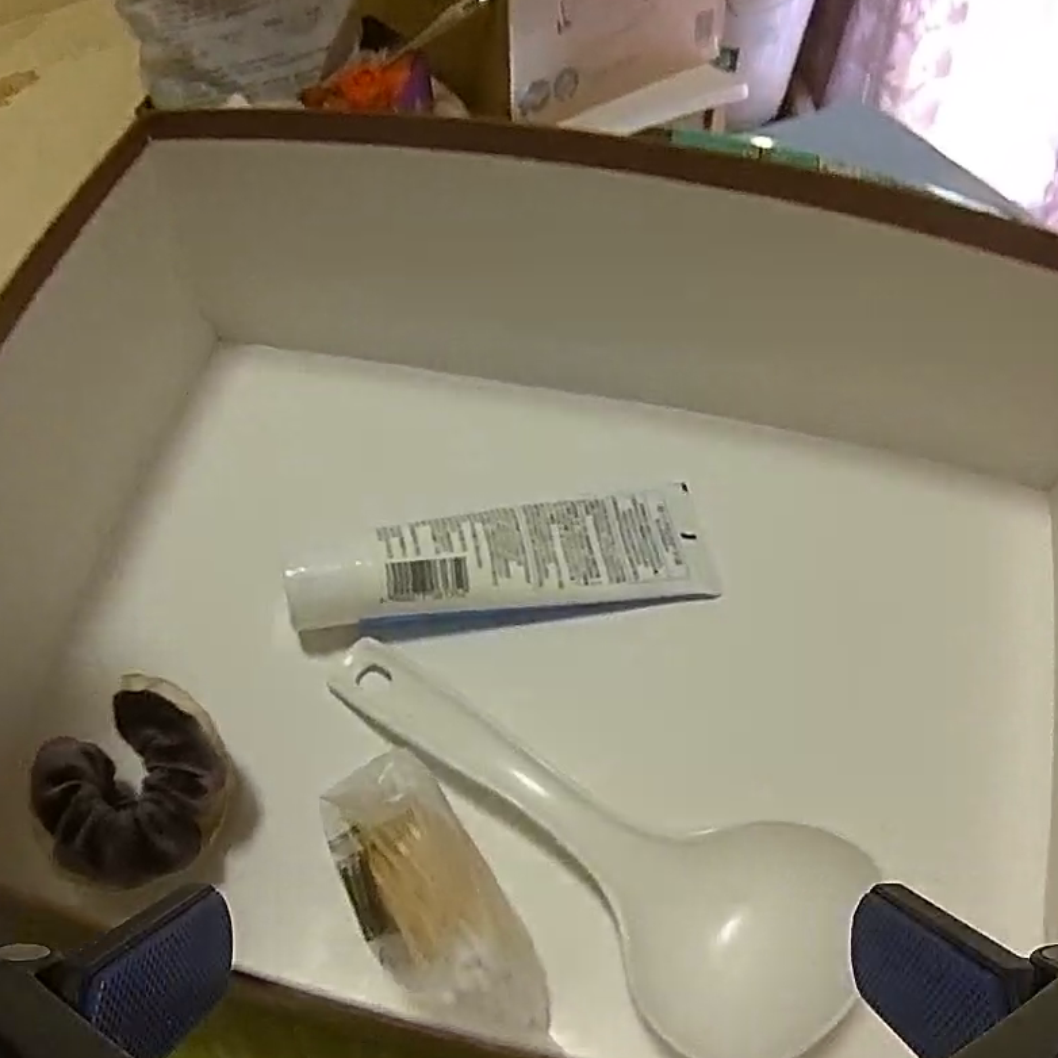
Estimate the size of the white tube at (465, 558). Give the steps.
Physical size ≈ 13.4 cm
Edge pixels: (285, 574), (701, 539)
Size in the image = sqrt((701 - 285)^2 + (574 - 539)^2) = 417 px
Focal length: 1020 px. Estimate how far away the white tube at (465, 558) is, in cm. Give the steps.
Distance from the camera = focal length * physical size / size in the image = 1020 * 13.4 / 417 = 32.8 cm
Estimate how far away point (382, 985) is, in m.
0.264
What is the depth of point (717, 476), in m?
0.344
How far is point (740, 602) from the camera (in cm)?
32.1
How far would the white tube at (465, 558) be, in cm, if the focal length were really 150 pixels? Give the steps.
Distance from the camera = focal length * physical size / size in the image = 150 * 13.4 / 417 = 4.8 cm
